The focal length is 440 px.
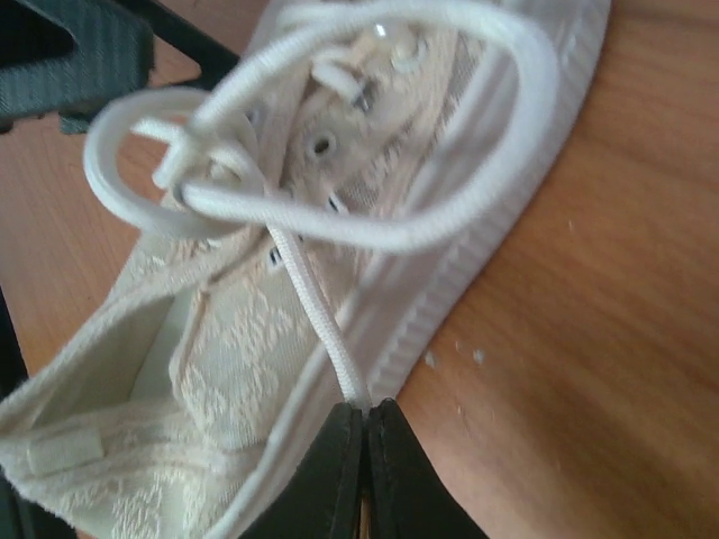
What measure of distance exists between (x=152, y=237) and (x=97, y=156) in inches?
1.21

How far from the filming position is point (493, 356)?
0.126 metres

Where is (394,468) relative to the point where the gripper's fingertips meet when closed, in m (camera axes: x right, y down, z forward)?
(0.004, -0.005, -0.032)

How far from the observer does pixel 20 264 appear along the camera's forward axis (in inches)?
13.38

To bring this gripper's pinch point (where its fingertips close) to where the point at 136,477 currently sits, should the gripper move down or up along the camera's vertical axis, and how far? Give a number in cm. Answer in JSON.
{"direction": "down", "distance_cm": 2.5}

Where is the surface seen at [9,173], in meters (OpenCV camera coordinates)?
(-0.321, -0.087, 0.399)

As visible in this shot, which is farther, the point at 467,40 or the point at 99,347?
the point at 99,347

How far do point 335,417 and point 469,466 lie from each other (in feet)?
0.208

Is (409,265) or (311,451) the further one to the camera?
(409,265)

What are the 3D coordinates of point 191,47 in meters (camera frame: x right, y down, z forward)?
(-0.049, -0.064, 0.126)

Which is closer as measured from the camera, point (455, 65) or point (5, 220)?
point (455, 65)

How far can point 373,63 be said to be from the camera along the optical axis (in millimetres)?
109

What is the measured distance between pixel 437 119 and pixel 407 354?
66 millimetres

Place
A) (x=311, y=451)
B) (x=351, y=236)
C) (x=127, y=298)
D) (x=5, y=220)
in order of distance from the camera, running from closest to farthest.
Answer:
1. (x=311, y=451)
2. (x=351, y=236)
3. (x=127, y=298)
4. (x=5, y=220)

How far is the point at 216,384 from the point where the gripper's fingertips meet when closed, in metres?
0.038

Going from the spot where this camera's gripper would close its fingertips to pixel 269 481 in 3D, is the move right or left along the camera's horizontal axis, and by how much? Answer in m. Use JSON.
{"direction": "left", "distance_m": 0.024}

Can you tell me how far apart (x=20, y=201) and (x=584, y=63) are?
42.9cm

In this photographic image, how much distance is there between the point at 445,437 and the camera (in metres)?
0.129

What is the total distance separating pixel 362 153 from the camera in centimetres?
10.5

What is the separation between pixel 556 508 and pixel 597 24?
0.411 ft

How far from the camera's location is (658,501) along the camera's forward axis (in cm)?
9.9

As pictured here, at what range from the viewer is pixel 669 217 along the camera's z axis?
10.8 cm

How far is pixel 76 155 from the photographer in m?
0.321

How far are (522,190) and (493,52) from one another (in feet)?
0.124

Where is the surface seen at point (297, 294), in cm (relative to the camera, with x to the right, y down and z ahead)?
(-1.5, 0.6, 10.4)

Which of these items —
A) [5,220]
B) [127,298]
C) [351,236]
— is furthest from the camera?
[5,220]

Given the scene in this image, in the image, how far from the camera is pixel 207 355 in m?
0.107
